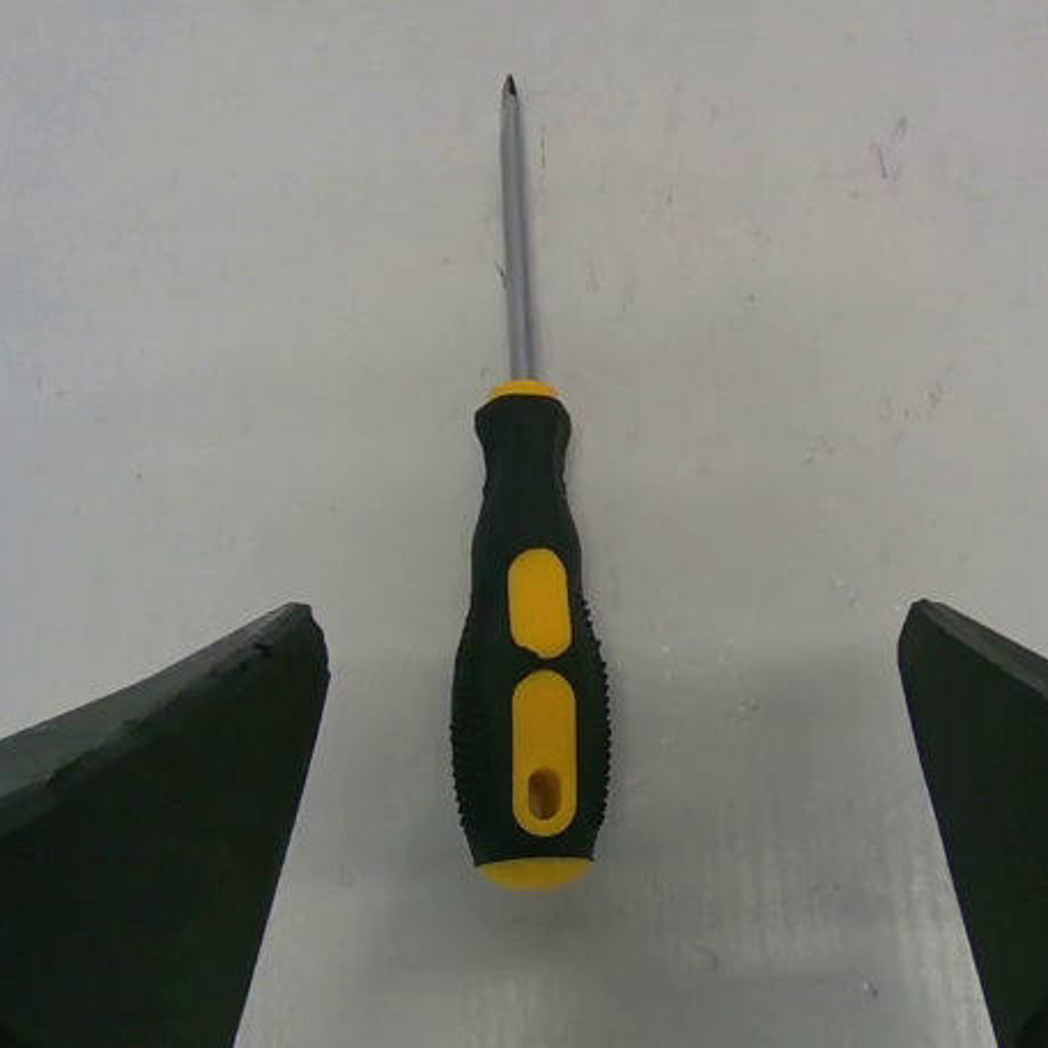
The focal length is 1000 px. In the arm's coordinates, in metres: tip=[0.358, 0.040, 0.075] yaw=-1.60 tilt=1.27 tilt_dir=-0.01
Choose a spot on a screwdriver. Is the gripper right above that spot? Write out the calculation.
Screwdriver: pixel (532, 686)
Going straight down, the gripper lands at: (636, 703)
Gap right in the picture: about -0.017 m
Gap up in the picture: about -0.002 m
Picture right, in the arm's axes = (cos(yaw), sin(yaw)) = (cos(-1.60), sin(-1.60)) = (-0.029, -1.000)
Picture up, in the arm's axes = (-sin(yaw), cos(yaw)) = (1.000, -0.029)
Move = gap right * picture right + gap up * picture up = -0.017 * (-0.029, -1.000) + (-0.002) * (1.000, -0.029) = (-0.002, 0.017) m
New position = tip + move = (0.358, 0.040) + (-0.002, 0.017) = (0.356, 0.057) m
Distance to move = sqrt((-0.002)^2 + 0.017^2) = 0.017 m
Lined up (within 0.02 m)? 0.017 < 0.02, so yes
